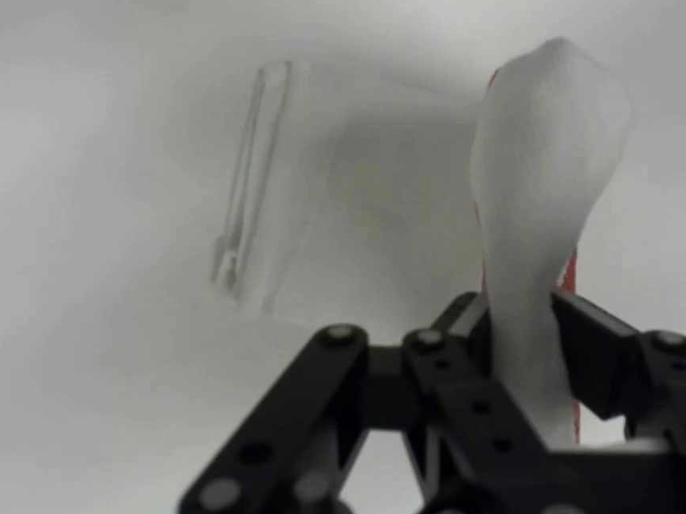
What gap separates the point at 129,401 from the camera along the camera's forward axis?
38.1 cm

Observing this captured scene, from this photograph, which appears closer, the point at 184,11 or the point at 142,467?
the point at 184,11

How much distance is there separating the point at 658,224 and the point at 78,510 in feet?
1.348

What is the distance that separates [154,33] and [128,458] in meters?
0.261

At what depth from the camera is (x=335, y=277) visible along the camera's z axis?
0.352 m

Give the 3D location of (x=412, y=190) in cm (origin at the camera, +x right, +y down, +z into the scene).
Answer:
(4.0, -3.9, 33.5)

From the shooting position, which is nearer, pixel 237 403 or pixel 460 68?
pixel 460 68

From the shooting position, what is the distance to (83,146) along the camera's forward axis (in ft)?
1.103

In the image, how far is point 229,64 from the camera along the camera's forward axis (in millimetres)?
319

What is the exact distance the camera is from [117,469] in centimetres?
39.6

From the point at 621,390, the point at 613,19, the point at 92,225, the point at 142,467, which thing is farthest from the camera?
the point at 142,467

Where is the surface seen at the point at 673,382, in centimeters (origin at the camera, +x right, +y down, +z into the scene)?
(5.8, 2.2, 9.7)

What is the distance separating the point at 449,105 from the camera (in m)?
0.320

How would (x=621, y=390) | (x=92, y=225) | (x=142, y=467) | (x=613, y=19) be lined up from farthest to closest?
(x=142, y=467) → (x=92, y=225) → (x=613, y=19) → (x=621, y=390)

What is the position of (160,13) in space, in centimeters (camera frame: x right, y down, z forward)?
(-9.4, -12.7, 31.4)

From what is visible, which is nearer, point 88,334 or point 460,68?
point 460,68

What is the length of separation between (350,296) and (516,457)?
273 millimetres

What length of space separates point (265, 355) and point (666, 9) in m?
0.304

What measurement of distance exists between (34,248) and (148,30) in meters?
0.140

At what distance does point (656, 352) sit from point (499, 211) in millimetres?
54

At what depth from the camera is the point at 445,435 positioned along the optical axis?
0.094 metres

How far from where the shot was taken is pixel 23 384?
0.380 metres

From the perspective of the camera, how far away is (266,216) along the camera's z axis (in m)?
0.342
